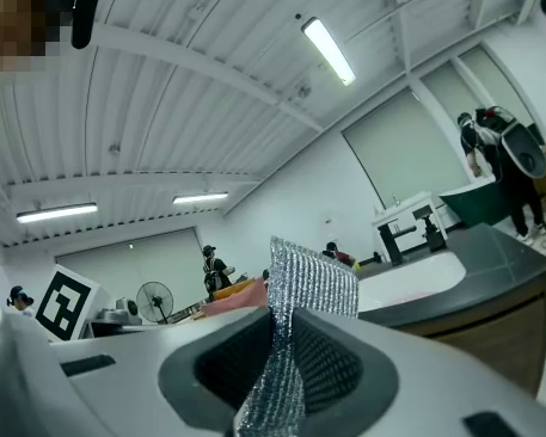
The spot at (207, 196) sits 3.3 metres from the camera.
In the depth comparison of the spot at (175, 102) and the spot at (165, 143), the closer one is the spot at (175, 102).
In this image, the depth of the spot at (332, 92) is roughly 2.4 metres.
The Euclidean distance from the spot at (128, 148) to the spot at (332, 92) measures 3.0 metres.
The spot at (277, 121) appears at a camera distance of 2.7 metres.
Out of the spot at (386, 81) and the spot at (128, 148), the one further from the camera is the spot at (386, 81).
